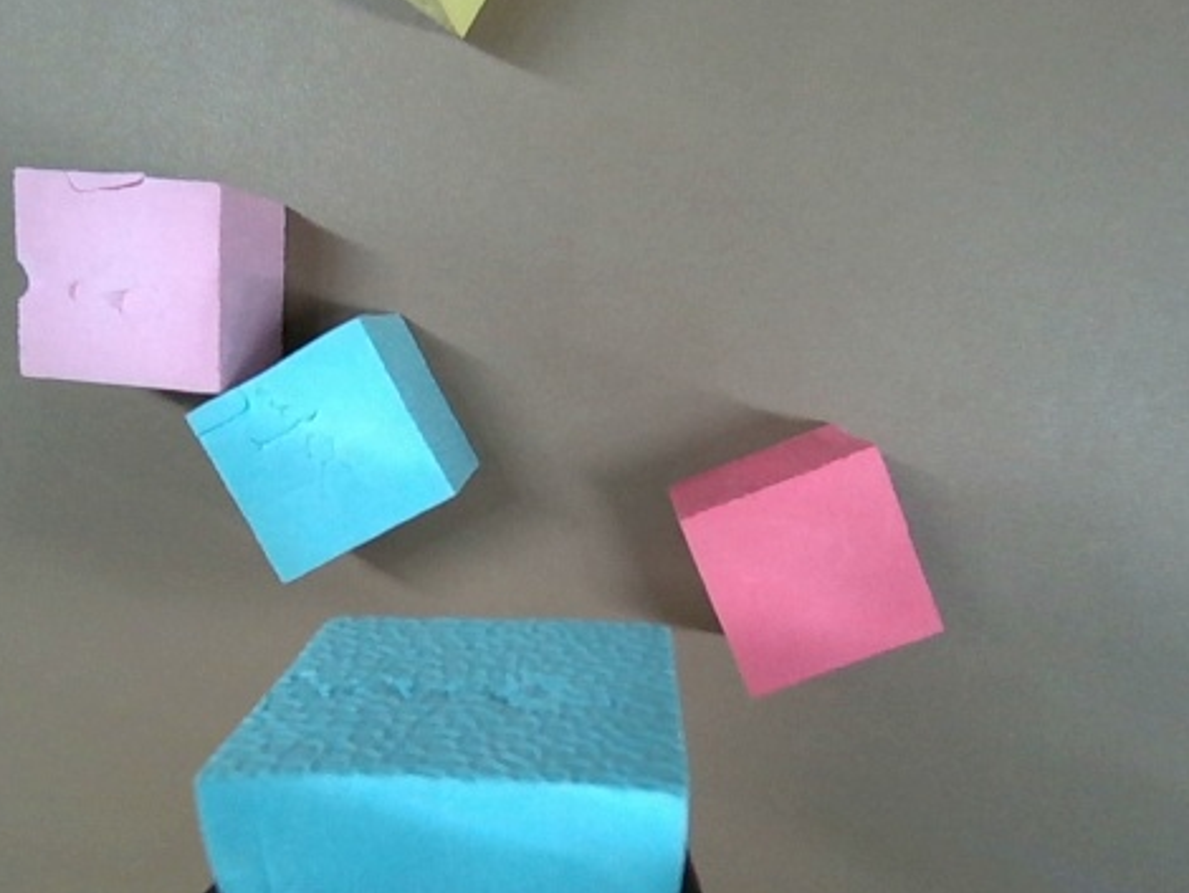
Does the pink block at 153,271 fit in 20 centimeters of space side to side? Return a boolean. -> True
From this vantage point, how far off is the blue block at 337,441? -> 28.8 centimeters.
What distance is there between the blue block at 337,441 and the pink block at 153,271? -> 7.1 centimeters.
